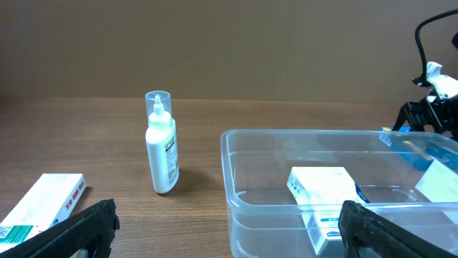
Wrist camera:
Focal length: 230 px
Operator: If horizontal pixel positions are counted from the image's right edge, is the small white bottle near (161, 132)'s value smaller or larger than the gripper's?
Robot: larger
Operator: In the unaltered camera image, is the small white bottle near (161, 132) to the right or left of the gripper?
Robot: left
